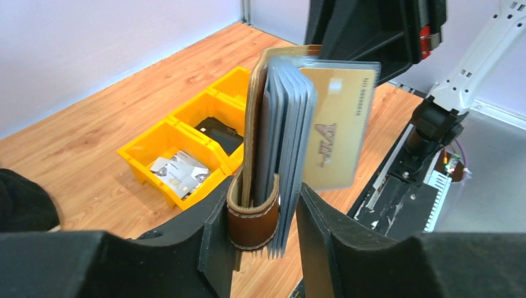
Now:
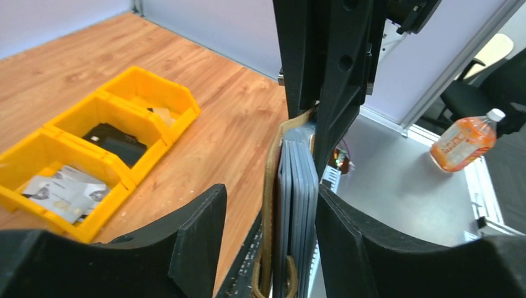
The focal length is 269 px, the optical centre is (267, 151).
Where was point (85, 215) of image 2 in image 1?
[190, 193]
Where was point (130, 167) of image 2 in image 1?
[228, 154]
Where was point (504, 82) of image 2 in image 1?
out of view
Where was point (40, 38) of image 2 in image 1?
[171, 50]
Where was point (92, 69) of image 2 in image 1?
[205, 72]
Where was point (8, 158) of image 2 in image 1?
[143, 140]
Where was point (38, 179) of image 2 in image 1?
[161, 160]
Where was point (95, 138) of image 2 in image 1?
[203, 129]
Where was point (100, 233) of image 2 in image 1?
hidden
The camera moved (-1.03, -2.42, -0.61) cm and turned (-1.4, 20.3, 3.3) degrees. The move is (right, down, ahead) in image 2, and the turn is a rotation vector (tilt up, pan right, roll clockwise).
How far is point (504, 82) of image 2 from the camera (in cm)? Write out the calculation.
In image 1: out of view, so can't triangulate
Estimated depth ≈ 208.5 cm
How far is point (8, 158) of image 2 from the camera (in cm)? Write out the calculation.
In image 1: (143, 140)
Lens distortion: small
Without the rotation = (143, 140) rotated by (1.4, -20.3, -3.3) degrees = (-4, 142)
Disparity in y = 142 − 158 = -16 px
Pixels from centre = 142 − 151 = -9 px
Depth = (focal length × move down − pixels from centre × move ahead) ÷ disparity = (269 × (-2.42) − (-9) × (-0.61)) ÷ (-16) = (-650.98 − 5.49) ÷ (-16) = -656.47 ÷ (-16) = 41.0 cm
